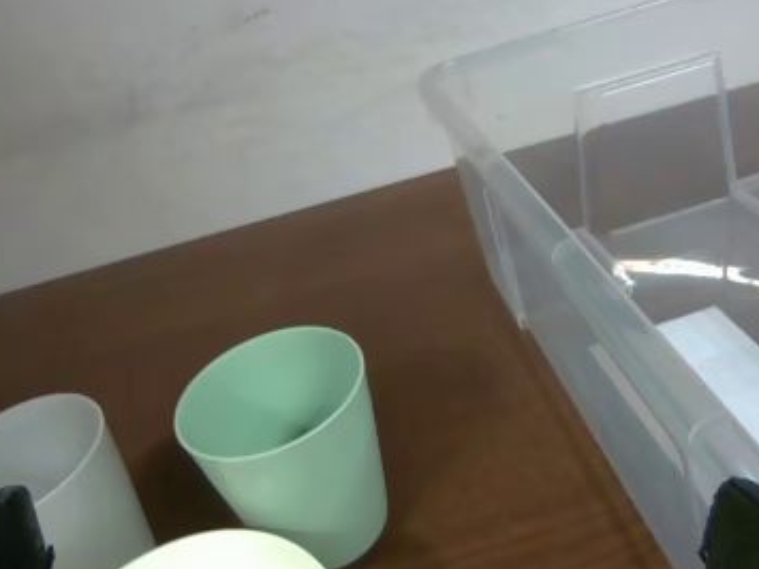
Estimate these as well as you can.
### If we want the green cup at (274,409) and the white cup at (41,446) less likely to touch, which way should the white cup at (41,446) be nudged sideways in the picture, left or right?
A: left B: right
A: left

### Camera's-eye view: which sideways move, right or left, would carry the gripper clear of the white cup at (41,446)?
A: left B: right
B: right

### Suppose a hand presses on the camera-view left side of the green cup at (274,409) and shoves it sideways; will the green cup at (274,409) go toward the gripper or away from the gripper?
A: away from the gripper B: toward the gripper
B: toward the gripper

